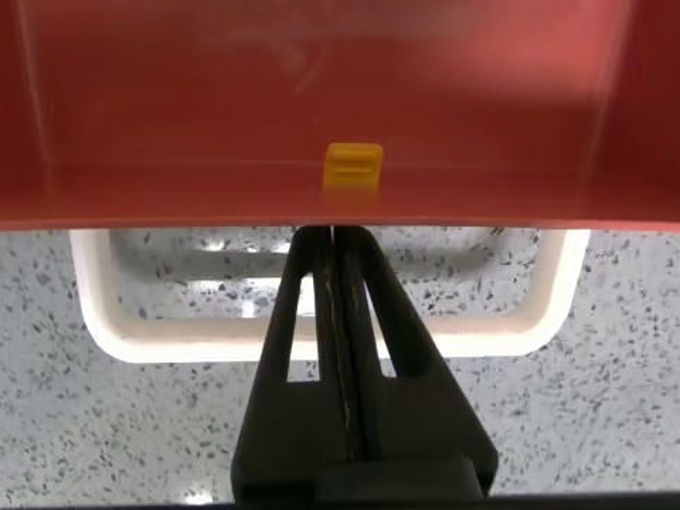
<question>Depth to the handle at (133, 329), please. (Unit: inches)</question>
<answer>6.4</answer>
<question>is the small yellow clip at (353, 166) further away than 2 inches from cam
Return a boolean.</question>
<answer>true</answer>
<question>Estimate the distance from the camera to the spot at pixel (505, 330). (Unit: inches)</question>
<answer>7.3</answer>
